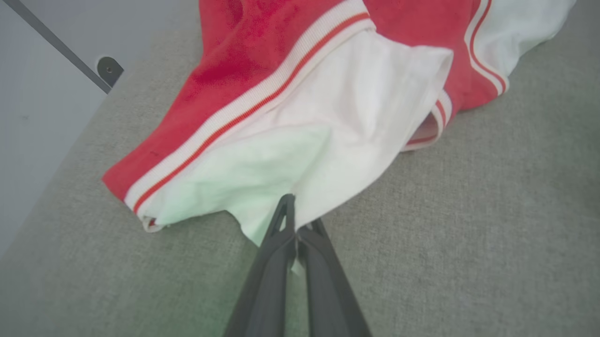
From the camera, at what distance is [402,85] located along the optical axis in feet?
0.35

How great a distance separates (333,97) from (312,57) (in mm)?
24

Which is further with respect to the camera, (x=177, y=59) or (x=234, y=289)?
(x=177, y=59)

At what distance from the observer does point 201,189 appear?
0.334 feet

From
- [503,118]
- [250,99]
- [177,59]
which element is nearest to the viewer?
[250,99]

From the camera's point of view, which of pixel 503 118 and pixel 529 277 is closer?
pixel 529 277

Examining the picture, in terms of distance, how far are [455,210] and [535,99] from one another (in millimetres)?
124

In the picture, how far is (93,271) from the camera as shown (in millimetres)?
107

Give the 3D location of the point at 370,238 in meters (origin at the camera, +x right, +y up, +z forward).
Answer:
(0.034, -0.029, 0.111)

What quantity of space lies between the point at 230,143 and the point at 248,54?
0.05 metres

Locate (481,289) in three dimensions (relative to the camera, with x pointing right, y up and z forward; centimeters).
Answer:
(8.4, -5.1, 10.3)

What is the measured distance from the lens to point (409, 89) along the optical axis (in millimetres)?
104

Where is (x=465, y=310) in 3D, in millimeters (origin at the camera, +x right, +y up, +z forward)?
(74, -59, 99)

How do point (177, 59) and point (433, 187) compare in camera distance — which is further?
point (177, 59)

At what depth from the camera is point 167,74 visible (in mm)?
167

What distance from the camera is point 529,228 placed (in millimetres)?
116

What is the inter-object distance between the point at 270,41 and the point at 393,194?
0.10 metres

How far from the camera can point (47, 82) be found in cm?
29.2

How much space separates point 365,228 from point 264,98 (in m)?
0.09

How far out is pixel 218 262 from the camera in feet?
0.35

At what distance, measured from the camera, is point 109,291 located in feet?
0.34

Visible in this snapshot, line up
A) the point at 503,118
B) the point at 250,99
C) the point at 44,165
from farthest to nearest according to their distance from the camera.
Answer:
the point at 44,165
the point at 503,118
the point at 250,99

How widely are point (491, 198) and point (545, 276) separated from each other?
0.145 feet
